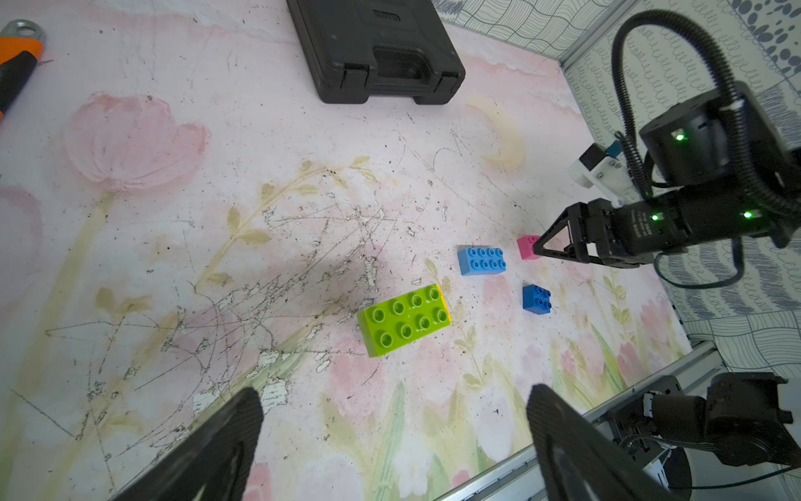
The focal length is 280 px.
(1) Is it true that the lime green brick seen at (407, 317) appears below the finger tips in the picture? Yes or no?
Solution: No.
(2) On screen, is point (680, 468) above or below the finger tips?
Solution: Below.
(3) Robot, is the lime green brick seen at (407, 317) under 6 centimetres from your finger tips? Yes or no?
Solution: No.
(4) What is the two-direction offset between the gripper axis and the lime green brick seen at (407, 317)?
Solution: Right 0.9 centimetres, down 4.9 centimetres.
